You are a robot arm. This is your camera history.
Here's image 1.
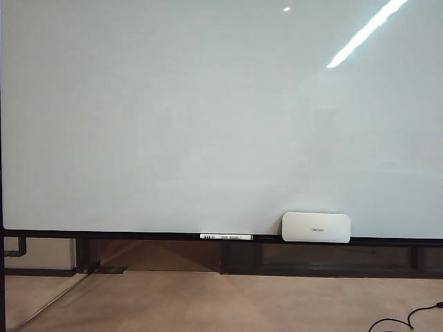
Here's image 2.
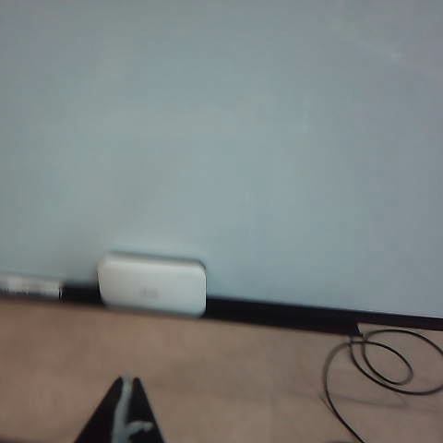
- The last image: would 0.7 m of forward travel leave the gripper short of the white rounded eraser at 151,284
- No.
